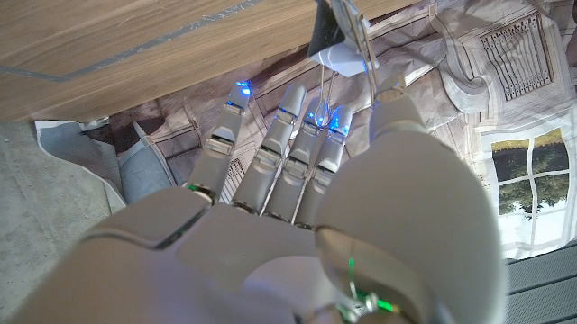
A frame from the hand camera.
am i right that the spot at 442,126 is further from camera than the spot at 131,34
Write 1 for yes and 0 for no. 1
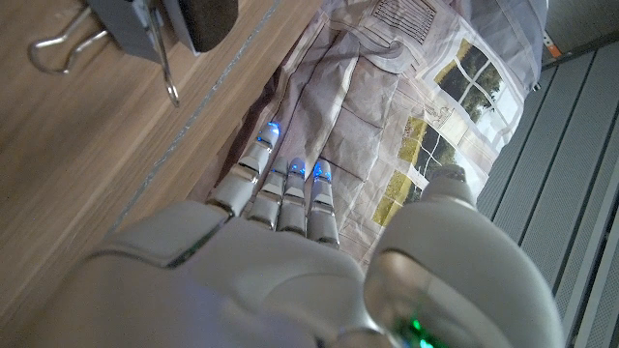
am i right that the spot at 413,52 is further from camera than the clamp seen at 131,23
Write 1 for yes and 0 for no. 1
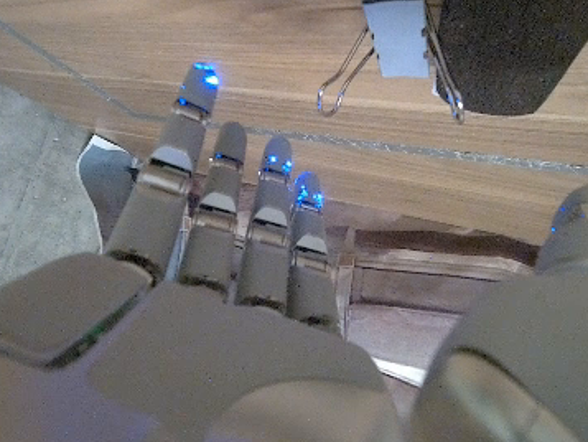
am i right that the paper clamp seen at 394,37 is further from camera than the spot at 402,79
Write 1 for yes and 0 for no. 0
